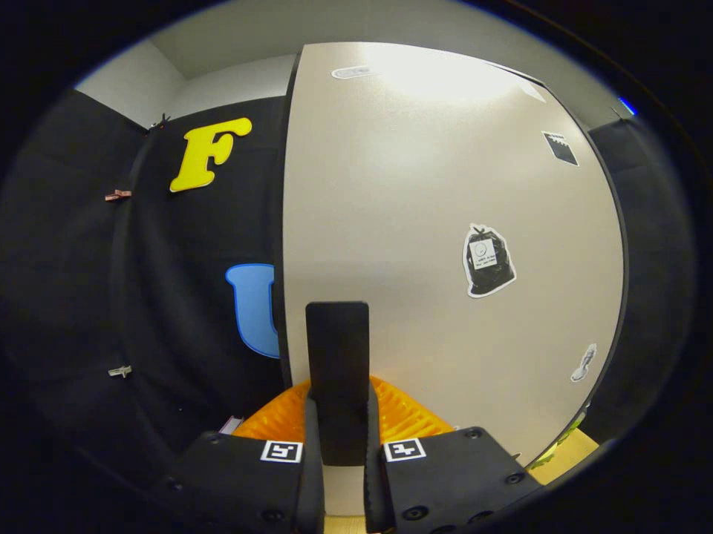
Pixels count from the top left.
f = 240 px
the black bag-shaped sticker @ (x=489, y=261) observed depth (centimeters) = 16.6
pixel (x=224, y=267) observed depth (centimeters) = 60.6
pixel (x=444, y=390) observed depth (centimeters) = 16.4
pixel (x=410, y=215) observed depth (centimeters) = 16.7
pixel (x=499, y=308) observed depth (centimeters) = 16.6
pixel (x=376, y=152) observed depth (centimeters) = 16.7
